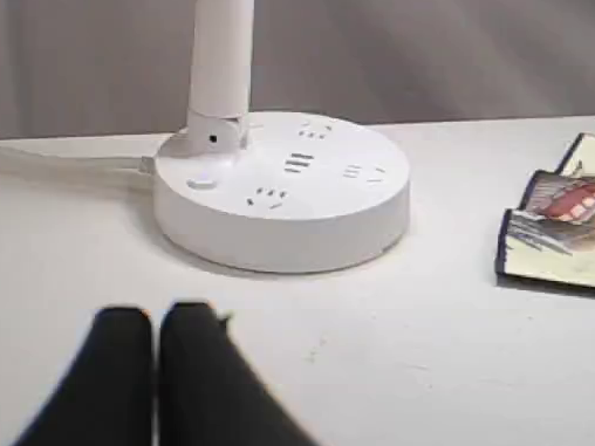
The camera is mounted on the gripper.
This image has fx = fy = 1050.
**Question:** So how far away from us is pixel x=327, y=167 in this picture?
**Answer:** about 59 cm

**Question:** I want to know how far pixel x=405, y=14 is from the camera.
**Answer:** about 150 cm

**Question:** the camera and pixel x=590, y=338 more than 90 cm apart? Reply YES or NO.
**Answer:** NO

**Question:** So how far away from us is pixel x=289, y=407 in this picture?
**Answer:** about 46 cm

**Question:** Which has more distance from the camera: pixel x=408, y=66 or pixel x=341, y=379?
**Answer:** pixel x=408, y=66

